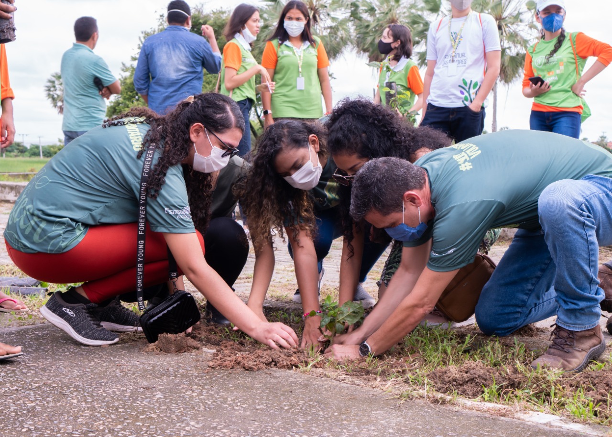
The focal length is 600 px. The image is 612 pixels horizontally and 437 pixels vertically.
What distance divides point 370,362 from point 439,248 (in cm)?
59

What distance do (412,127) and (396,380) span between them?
1.59 meters

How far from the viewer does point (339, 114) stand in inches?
127

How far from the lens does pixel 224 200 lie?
11.1 ft

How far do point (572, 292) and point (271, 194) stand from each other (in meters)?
1.51

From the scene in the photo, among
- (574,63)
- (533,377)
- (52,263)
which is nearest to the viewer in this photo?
(533,377)

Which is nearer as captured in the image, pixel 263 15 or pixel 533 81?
pixel 533 81

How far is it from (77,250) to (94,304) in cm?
38

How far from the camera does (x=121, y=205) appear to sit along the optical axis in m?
2.76

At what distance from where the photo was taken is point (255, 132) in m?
11.2

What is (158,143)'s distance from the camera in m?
2.69

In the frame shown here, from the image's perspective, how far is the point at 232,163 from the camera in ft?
10.8

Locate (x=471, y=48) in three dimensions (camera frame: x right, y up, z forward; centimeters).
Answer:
(135, 139, 488)

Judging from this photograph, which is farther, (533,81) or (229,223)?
(533,81)

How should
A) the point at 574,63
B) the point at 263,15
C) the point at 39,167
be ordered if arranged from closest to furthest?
the point at 574,63, the point at 263,15, the point at 39,167

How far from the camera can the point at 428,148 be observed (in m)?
3.29

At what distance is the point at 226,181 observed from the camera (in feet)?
10.9

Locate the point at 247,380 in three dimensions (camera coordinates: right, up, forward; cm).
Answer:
(-23, -63, 232)

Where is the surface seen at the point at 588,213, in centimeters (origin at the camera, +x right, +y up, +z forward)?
(117, 2, 247)

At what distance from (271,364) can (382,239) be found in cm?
116

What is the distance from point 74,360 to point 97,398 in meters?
0.52

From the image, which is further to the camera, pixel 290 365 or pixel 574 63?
pixel 574 63

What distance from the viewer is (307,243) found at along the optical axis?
3.22 m
